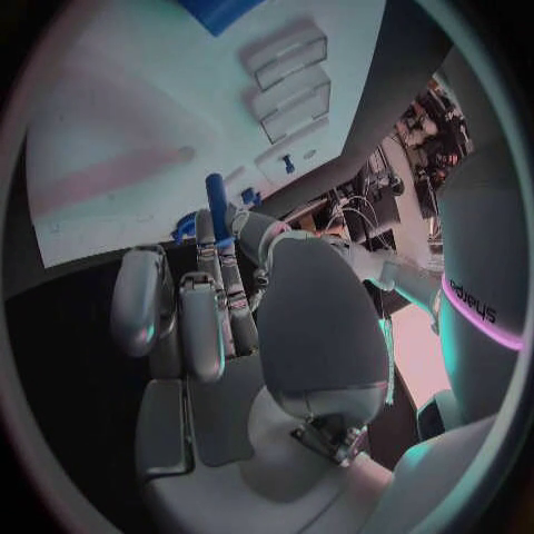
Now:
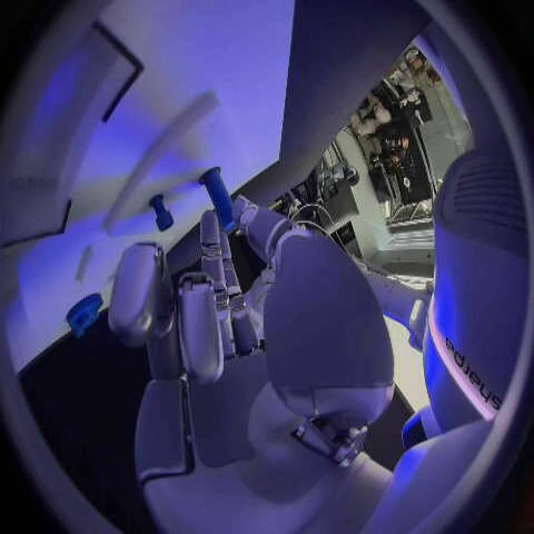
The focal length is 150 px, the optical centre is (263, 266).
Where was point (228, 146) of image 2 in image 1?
[322, 140]
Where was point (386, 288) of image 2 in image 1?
[415, 276]
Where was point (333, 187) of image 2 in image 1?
[377, 192]
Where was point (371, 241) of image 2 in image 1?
[411, 256]
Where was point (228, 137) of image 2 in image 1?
[324, 136]
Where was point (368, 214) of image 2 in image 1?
[411, 226]
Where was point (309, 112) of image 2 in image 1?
[362, 128]
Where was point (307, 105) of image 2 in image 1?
[361, 124]
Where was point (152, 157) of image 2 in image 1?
[298, 134]
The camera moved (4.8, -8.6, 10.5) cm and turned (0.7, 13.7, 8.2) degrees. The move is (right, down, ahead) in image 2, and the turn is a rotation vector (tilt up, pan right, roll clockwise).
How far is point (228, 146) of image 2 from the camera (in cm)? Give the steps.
Same point in image 1: (322, 140)
Lens distortion: too large to triangulate
Estimated depth ≈ 10.5 cm
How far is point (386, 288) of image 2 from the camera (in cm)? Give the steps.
Same point in image 1: (415, 276)
Lens distortion: too large to triangulate
Estimated depth ≈ 34.5 cm
